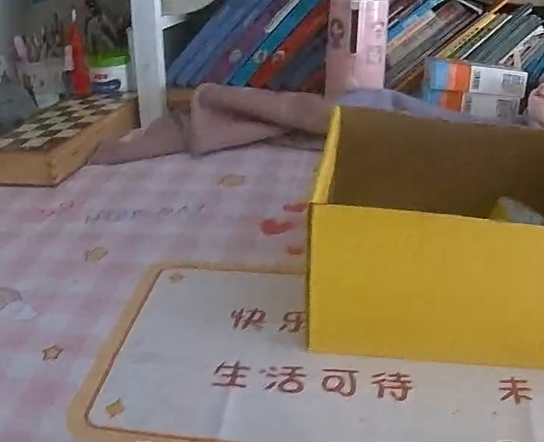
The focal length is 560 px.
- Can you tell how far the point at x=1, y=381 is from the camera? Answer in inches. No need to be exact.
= 15
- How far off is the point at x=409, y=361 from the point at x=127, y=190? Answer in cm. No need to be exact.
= 41
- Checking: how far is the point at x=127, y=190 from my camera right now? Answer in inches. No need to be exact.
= 26
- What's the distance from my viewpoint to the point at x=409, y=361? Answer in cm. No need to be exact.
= 38
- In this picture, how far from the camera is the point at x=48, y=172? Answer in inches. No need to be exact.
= 26
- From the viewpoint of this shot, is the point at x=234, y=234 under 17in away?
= No
